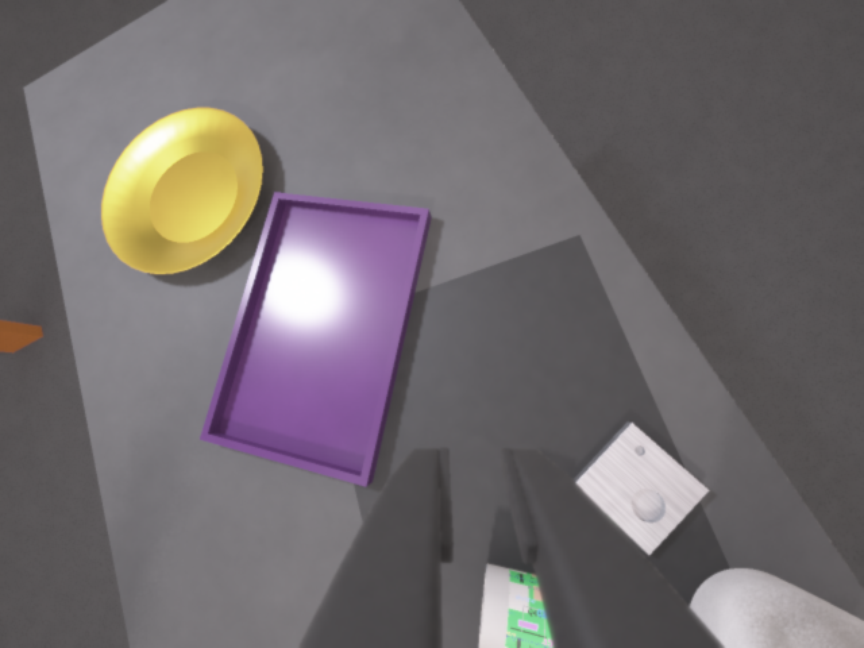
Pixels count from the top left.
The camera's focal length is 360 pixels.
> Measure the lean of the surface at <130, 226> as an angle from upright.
65 degrees
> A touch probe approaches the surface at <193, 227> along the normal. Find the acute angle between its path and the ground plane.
90 degrees
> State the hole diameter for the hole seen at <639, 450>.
0.3 inches
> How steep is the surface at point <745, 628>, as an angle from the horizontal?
86 degrees
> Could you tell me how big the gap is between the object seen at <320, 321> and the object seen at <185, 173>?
0.5 inches
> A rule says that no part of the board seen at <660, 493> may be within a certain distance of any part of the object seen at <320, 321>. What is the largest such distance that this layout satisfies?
6.0 inches
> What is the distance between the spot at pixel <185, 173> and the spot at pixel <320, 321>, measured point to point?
9.4 inches
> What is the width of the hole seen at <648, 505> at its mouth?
0.9 inches
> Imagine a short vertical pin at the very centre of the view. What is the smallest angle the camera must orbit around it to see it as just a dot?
15 degrees
